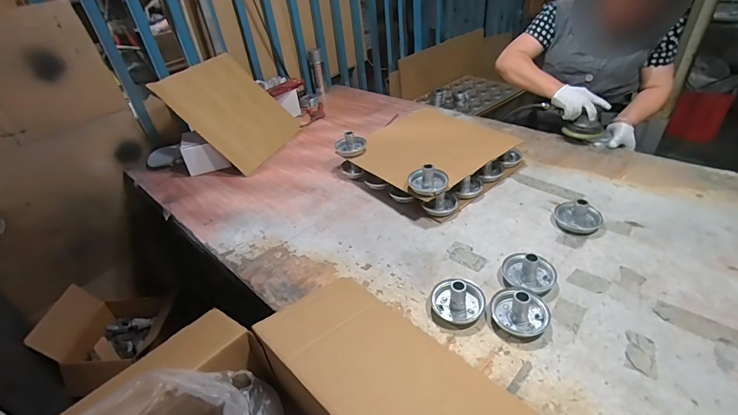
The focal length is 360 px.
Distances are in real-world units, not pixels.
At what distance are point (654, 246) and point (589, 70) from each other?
2.263 feet

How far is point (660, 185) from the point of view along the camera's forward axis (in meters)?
0.94

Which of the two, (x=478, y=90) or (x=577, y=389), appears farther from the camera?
(x=478, y=90)

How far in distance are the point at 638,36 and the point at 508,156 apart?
605 millimetres

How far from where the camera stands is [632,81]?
1.22 meters

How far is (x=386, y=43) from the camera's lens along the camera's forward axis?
2.22 meters

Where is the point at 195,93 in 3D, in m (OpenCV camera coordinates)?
(-0.582, -0.383, 1.216)

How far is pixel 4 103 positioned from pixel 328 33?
4.271 feet

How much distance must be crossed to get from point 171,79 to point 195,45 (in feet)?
0.95

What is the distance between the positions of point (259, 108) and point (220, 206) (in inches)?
20.01

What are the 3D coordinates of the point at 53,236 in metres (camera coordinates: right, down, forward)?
(-1.112, 0.102, 1.274)

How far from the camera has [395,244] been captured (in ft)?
2.69

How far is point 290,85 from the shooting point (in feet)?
5.02

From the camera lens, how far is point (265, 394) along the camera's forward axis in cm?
59.8

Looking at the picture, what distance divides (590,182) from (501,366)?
0.63m

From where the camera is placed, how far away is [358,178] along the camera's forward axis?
3.564 feet

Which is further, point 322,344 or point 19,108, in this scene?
point 19,108

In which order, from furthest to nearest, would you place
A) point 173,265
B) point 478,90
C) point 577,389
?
point 478,90 → point 173,265 → point 577,389

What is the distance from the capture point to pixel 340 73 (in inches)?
78.43

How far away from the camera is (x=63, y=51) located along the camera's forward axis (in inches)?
44.39

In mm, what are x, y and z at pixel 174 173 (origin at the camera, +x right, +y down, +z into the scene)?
(-666, -118, 1241)

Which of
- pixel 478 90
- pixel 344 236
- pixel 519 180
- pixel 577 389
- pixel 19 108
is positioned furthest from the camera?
pixel 478 90

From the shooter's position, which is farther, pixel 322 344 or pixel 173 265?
pixel 173 265
